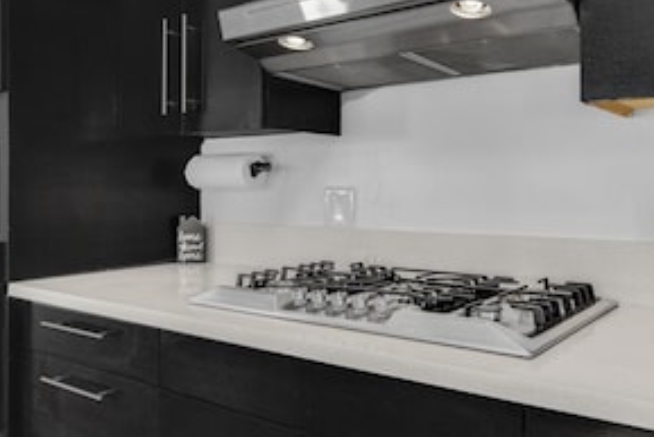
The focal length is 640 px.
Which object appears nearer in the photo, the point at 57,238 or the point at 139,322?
the point at 139,322

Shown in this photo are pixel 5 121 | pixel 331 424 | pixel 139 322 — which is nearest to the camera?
pixel 331 424

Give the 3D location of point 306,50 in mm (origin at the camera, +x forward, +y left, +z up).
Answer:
(1715, 45, 448)

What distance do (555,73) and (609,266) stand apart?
1.68ft

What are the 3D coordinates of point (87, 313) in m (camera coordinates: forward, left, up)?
(1.76, 0.60, -0.24)

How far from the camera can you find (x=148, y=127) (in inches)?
86.1

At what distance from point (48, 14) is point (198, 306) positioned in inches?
44.7

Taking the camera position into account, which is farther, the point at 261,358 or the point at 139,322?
the point at 139,322

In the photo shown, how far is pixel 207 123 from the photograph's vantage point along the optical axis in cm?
202

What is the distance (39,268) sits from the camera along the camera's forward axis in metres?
2.09

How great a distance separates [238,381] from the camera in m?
1.37

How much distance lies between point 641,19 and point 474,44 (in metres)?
0.46

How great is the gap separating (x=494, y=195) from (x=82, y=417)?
1230 mm

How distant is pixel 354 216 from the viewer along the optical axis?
2019 millimetres

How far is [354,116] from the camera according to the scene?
203 centimetres

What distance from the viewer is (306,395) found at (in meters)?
1.24

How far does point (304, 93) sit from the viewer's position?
1.96m

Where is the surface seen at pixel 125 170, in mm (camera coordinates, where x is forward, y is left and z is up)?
(2300, 669, 166)

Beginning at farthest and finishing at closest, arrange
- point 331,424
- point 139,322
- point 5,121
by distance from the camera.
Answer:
point 5,121 → point 139,322 → point 331,424

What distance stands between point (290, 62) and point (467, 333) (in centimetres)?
101

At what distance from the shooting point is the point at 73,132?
215 centimetres

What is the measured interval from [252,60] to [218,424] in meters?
0.99

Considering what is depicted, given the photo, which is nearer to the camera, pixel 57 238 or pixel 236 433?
pixel 236 433
